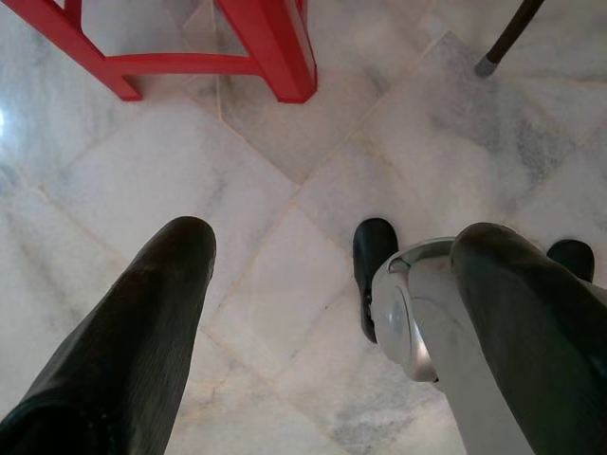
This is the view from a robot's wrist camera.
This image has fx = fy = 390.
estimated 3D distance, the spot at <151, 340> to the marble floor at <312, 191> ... 22.3 inches
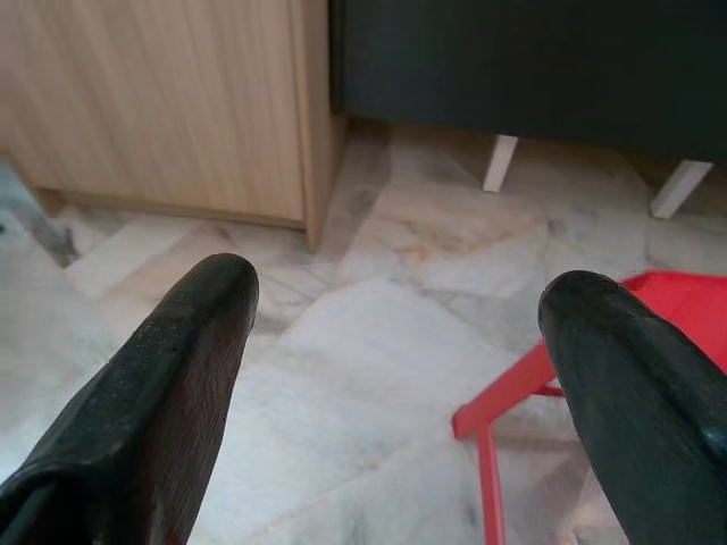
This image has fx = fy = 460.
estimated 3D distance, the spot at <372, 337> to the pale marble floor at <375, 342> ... 0.4 inches
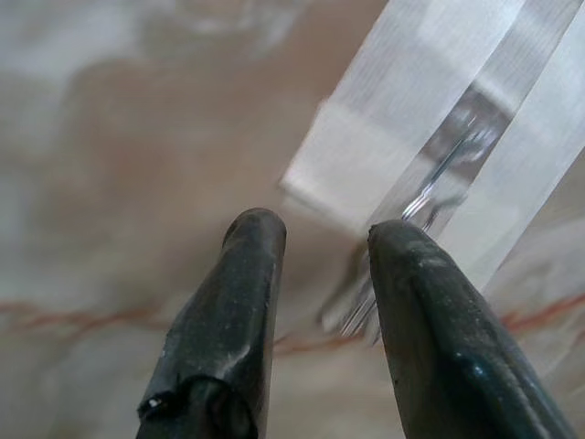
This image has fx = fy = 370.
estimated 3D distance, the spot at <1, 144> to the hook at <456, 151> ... 5.0 inches
